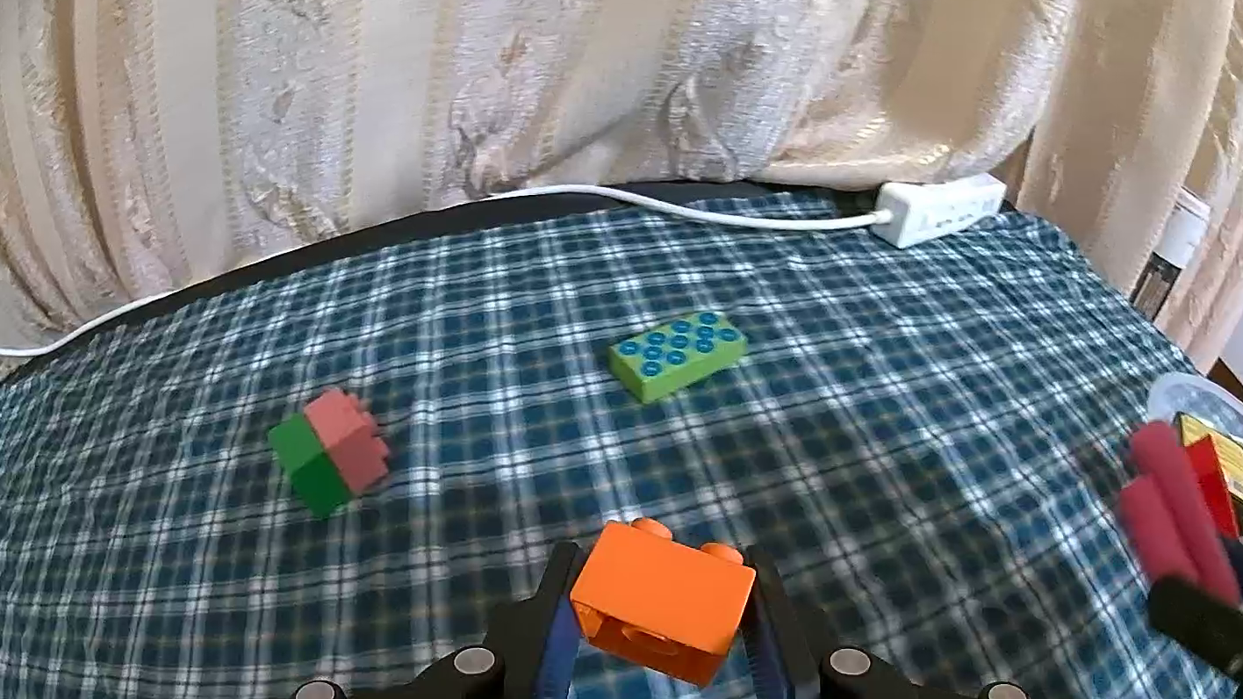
(1) Measuring distance in pixels from the image's bottom edge, which of the orange block at pixel (661, 609) or the green-and-pink block at pixel (331, 450) is closer?
Solution: the orange block
(2) From this camera angle, which side of the green-and-pink block at pixel (331, 450) should you avoid searching to find the orange block at pixel (661, 609): right or left?
Solution: left
(3) Suppose both were swapped for identical balls at the same spots. Which ball would appear tinier, the orange block at pixel (661, 609) or the green-and-pink block at pixel (331, 450)?
Solution: the green-and-pink block
(4) If you extend the line from the orange block at pixel (661, 609) through the green-and-pink block at pixel (331, 450) beyond the green-and-pink block at pixel (331, 450), does it keep heading right or left horizontally?
Solution: left
(5) A robot reported the green-and-pink block at pixel (331, 450) as the less distant object compared with the orange block at pixel (661, 609). Was that report accurate?
Solution: no
